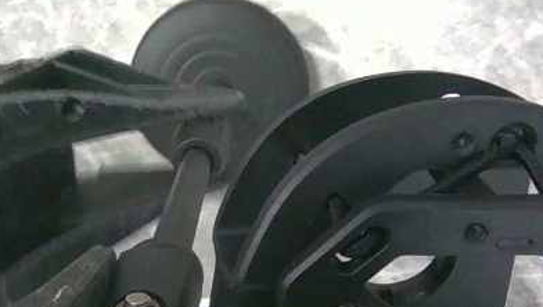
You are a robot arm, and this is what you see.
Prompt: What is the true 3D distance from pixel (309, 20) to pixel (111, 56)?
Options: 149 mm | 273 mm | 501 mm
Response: 149 mm

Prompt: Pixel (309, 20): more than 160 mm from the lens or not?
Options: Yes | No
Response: Yes

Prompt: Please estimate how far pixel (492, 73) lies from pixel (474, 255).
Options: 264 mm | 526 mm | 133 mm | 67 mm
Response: 264 mm

